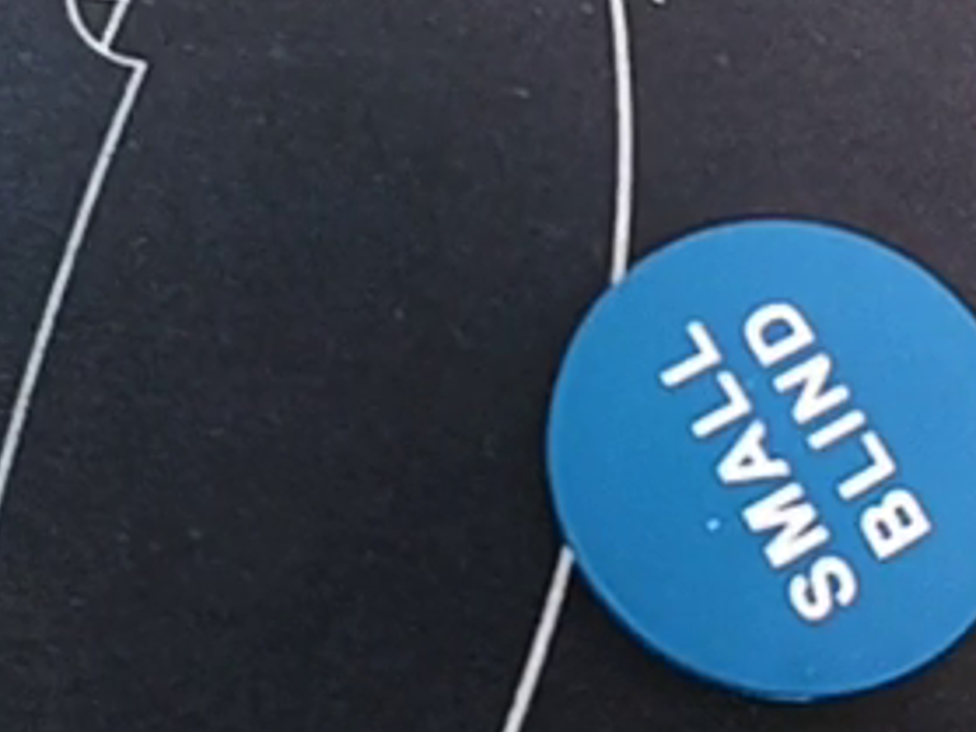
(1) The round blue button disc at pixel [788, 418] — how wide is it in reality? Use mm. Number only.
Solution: 48
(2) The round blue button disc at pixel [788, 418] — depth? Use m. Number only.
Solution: 0.114
